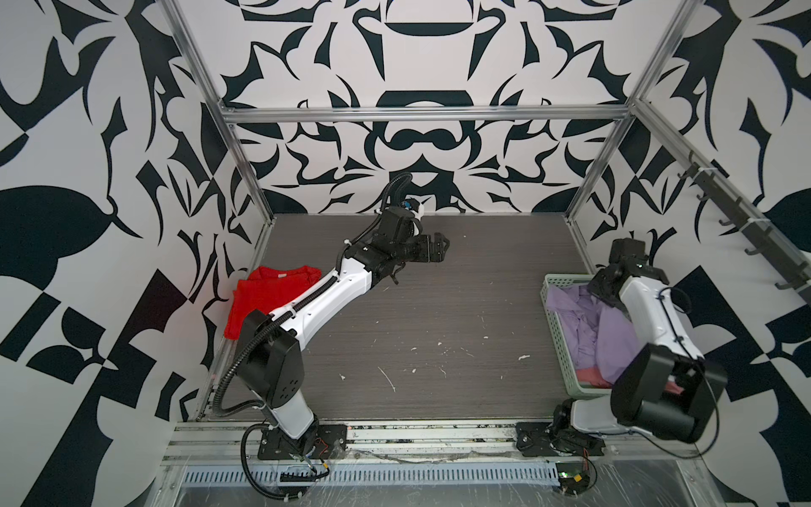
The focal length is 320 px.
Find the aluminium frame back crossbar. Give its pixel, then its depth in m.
(232, 116), 0.953 m
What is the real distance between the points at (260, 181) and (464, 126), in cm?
74.1
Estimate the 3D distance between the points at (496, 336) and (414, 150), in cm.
64.5
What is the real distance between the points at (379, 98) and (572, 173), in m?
0.73
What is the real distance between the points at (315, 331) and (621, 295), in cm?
55.5
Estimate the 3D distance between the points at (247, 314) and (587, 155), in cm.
112.0
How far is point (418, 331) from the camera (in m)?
0.94
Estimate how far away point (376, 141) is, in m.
1.05
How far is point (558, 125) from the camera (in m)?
1.01
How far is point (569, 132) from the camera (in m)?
1.02
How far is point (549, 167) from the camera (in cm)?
112.8
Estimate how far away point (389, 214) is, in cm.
62.0
